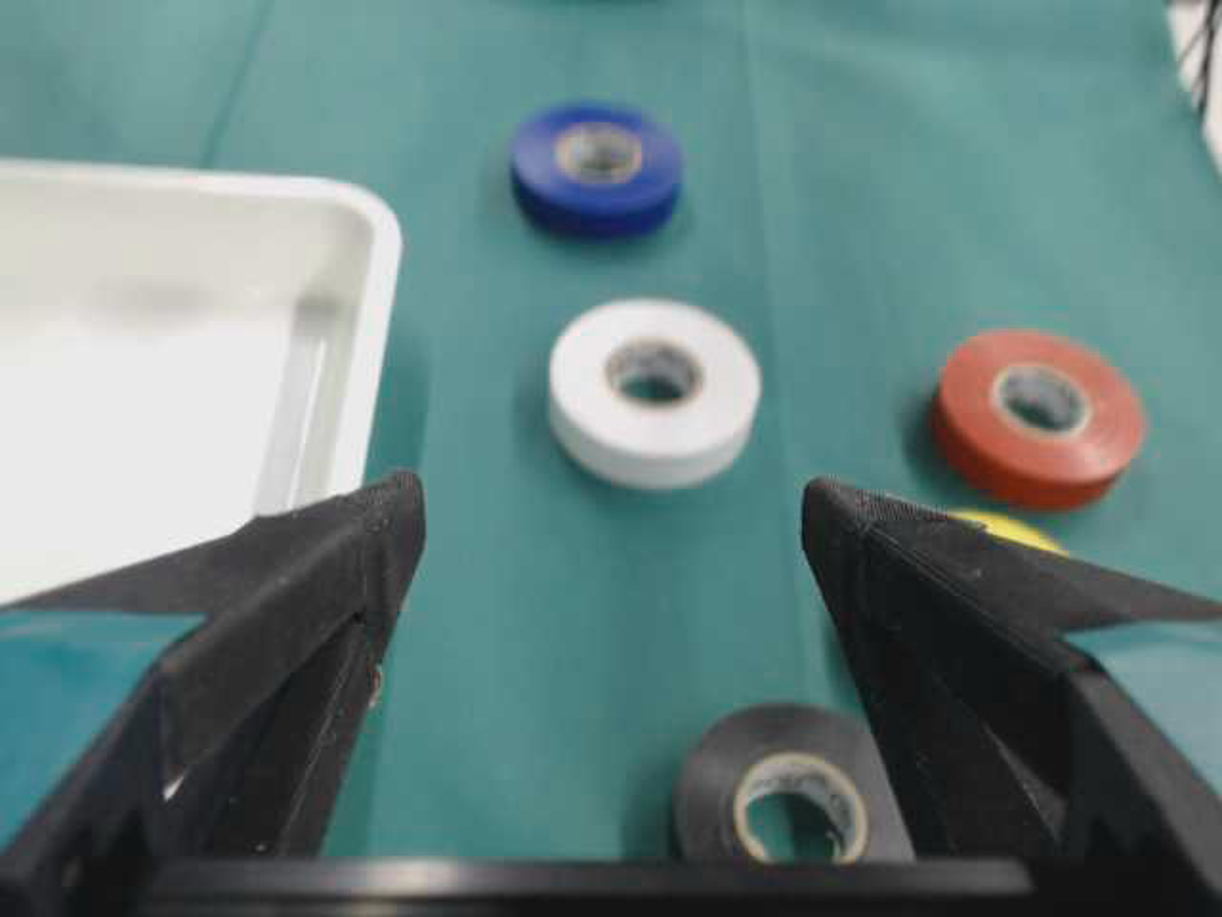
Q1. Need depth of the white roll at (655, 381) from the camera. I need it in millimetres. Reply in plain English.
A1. It's roughly 456 millimetres from the lens.

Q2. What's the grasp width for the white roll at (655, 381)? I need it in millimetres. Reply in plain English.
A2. Roughly 74 millimetres.

